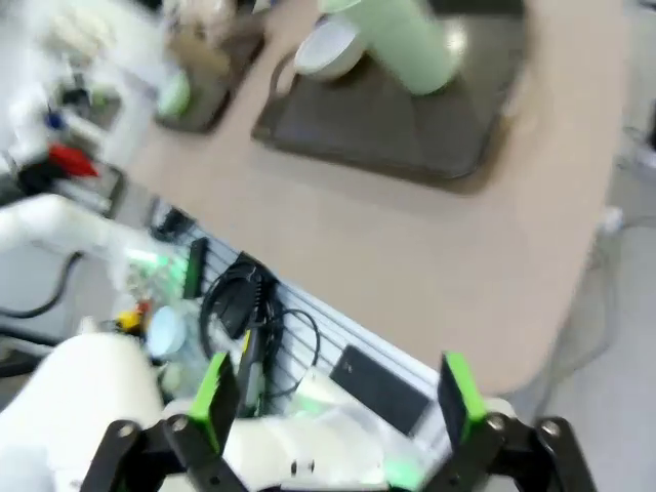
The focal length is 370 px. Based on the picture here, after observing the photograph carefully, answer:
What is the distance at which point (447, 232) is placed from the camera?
0.347 meters

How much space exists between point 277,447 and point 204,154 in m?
0.568

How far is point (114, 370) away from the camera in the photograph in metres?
0.265

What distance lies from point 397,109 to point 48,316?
4.475m

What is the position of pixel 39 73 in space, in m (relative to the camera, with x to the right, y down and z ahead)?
(-3.181, -1.966, 2.767)

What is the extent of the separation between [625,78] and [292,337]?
0.596m

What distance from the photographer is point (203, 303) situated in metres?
0.752

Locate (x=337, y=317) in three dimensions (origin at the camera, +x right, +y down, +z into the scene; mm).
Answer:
(8, 96, 565)

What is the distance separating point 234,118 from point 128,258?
1.675 feet

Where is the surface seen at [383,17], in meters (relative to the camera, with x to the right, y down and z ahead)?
(0.049, -0.224, 0.300)

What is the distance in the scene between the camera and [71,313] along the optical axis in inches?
140.84

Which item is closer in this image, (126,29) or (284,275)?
(284,275)

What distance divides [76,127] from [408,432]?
4.450m

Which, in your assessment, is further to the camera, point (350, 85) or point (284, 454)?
point (350, 85)

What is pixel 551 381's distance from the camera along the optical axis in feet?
3.032

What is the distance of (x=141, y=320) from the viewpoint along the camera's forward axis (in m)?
0.861

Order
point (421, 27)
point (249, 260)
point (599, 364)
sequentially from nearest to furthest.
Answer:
point (421, 27) → point (249, 260) → point (599, 364)

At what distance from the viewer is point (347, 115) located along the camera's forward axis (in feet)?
1.537

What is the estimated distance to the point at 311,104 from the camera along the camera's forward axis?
524 millimetres

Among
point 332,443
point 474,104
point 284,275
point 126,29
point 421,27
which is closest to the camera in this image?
point 421,27

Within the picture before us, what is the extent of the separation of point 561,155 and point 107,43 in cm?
458.7

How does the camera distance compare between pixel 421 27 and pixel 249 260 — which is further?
pixel 249 260

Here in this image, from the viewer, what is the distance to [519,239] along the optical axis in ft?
0.994
